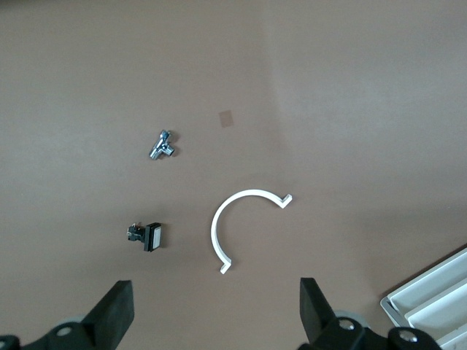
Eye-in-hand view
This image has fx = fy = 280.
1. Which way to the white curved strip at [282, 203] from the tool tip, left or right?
Right
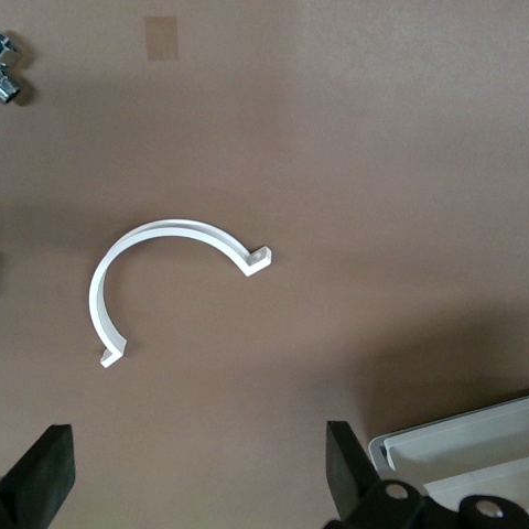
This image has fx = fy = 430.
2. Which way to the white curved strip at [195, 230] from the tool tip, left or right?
Left
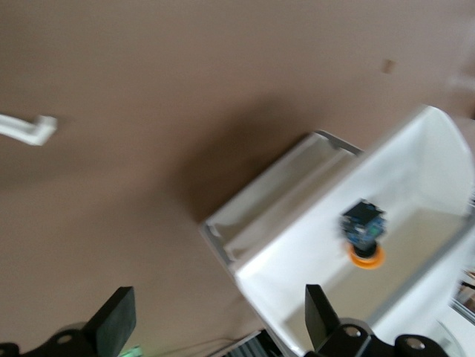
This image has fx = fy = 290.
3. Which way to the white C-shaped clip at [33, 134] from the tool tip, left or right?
Left
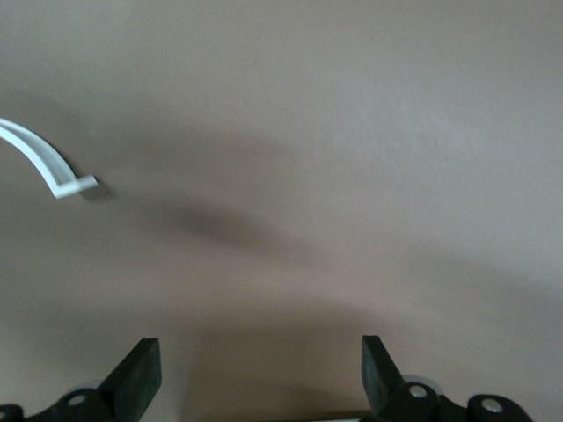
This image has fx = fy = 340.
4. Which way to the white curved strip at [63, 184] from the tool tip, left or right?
Left
